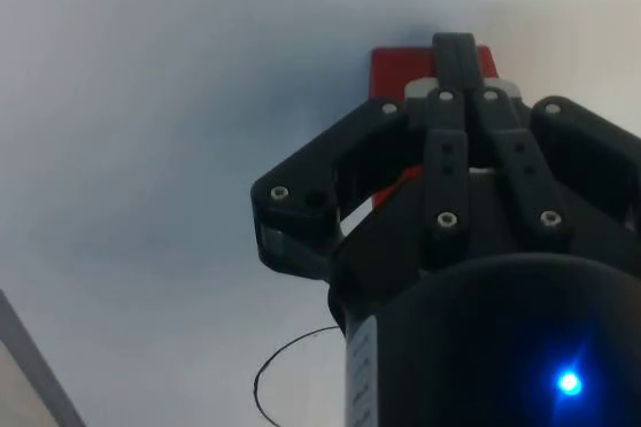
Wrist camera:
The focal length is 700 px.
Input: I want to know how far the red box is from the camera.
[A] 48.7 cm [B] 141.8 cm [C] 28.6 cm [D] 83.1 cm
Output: C
